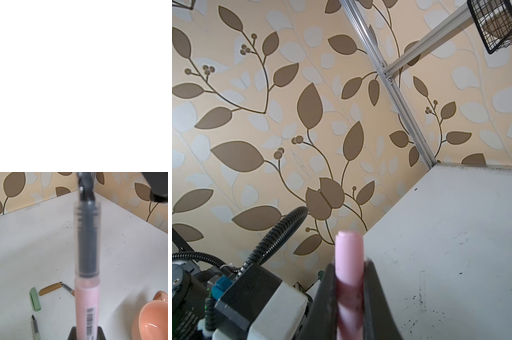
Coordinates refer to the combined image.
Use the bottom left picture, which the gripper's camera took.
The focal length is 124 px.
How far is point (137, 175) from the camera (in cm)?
58.8
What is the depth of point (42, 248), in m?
0.420
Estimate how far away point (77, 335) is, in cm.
6.7
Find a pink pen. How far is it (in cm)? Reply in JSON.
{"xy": [87, 306], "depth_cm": 5.6}
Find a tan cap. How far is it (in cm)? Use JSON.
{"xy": [49, 289], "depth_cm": 32.6}
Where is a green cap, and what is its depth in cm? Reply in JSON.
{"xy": [35, 299], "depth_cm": 31.0}
